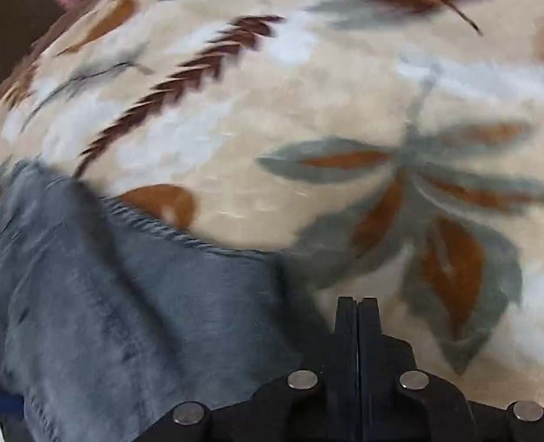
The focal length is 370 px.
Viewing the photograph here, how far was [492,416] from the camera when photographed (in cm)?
6.2

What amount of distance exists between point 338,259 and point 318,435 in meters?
0.111

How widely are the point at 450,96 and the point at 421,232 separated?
0.088 meters

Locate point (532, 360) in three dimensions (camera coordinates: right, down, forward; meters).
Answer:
(0.105, 0.061, 0.116)

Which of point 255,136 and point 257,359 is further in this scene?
point 255,136

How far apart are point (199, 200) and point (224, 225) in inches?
1.10

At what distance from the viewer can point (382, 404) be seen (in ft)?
0.236

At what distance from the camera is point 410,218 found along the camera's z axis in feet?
0.546

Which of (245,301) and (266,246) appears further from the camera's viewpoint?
(266,246)

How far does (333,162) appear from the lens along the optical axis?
197 millimetres

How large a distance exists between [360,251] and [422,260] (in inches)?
1.19

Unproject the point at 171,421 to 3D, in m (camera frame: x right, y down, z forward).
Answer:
(-0.024, 0.043, 0.069)

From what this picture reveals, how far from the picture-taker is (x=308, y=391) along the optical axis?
0.245 feet

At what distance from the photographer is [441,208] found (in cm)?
16.2

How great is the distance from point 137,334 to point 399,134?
0.564ft

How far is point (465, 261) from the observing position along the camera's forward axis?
0.147m

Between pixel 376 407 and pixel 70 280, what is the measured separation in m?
0.180

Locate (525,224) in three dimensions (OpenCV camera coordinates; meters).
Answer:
(0.117, 0.003, 0.141)

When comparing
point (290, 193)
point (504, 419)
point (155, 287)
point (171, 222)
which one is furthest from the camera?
point (171, 222)

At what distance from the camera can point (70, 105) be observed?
0.359m

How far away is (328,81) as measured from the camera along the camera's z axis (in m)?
0.225

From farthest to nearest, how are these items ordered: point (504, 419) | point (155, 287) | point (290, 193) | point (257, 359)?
point (290, 193), point (155, 287), point (257, 359), point (504, 419)

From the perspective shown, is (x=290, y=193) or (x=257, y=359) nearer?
(x=257, y=359)
